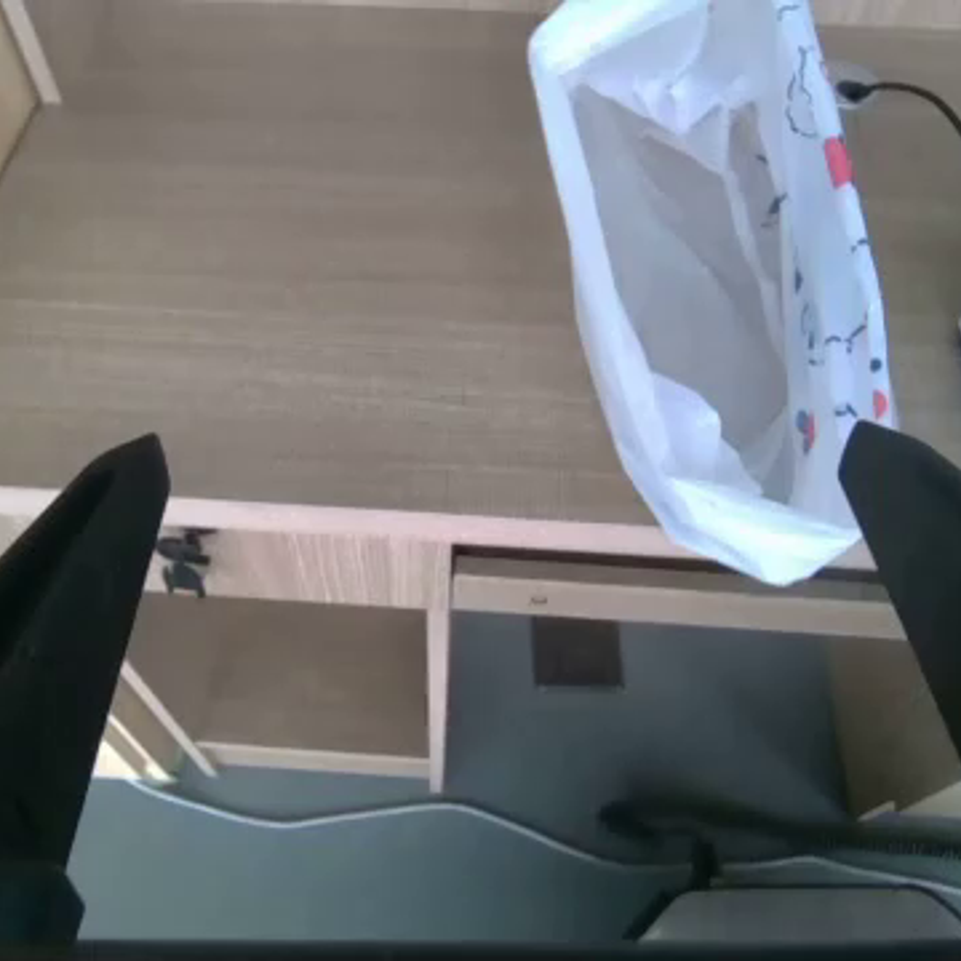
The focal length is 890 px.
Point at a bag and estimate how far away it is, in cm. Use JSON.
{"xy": [719, 238], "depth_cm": 52.9}
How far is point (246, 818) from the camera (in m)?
1.055
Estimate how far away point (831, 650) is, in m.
1.138
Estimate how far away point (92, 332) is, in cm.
51.1
